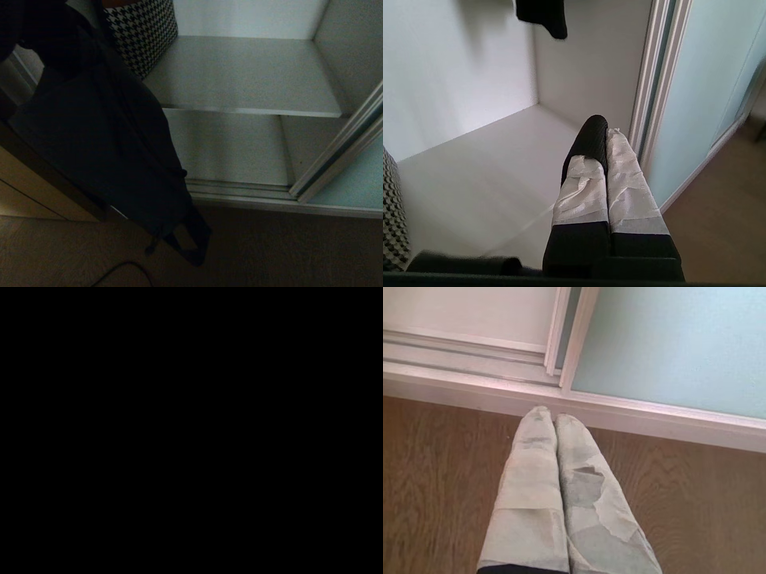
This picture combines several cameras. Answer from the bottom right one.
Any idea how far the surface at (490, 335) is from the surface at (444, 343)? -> Around 7.9 cm.
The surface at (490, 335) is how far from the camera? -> Around 72.6 cm.
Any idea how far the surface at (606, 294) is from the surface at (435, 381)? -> Around 31.6 cm.
